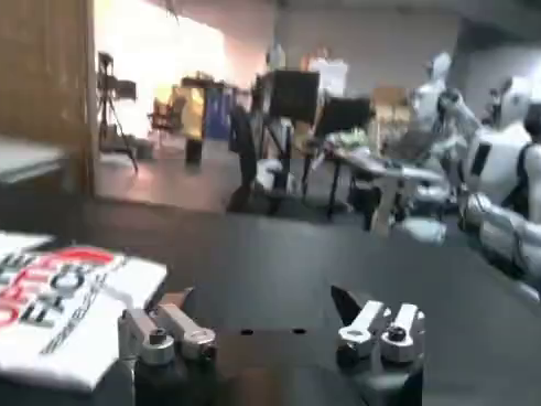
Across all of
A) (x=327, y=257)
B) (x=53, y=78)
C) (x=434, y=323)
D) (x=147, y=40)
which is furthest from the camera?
(x=147, y=40)

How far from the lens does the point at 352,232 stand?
80.5cm

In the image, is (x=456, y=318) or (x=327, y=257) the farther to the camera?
(x=327, y=257)

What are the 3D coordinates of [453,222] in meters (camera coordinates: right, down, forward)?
(1.530, 0.163, 3.136)

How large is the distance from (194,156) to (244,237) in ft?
16.636

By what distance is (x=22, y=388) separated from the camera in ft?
0.935

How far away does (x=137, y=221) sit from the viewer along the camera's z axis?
2.255 feet

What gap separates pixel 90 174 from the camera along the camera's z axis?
127.5 centimetres

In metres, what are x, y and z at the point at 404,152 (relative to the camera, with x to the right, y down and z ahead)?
(0.707, -0.263, 1.972)

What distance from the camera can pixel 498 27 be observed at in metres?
6.675

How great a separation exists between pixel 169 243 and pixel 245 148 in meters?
1.227

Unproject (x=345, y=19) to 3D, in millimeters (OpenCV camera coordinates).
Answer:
(1304, -3211, 6511)

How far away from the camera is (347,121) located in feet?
12.924

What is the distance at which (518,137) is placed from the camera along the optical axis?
5.781 feet

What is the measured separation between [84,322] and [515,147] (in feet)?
6.378

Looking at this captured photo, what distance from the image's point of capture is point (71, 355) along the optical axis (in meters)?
0.313

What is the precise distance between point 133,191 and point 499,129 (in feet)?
10.362

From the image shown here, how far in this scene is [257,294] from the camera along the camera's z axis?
49.7cm

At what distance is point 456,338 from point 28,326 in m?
0.487

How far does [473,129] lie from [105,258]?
2805 mm

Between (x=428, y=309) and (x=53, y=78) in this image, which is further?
(x=53, y=78)

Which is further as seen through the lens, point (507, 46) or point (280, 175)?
point (507, 46)

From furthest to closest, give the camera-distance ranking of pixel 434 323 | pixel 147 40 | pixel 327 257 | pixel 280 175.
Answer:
pixel 147 40, pixel 280 175, pixel 327 257, pixel 434 323
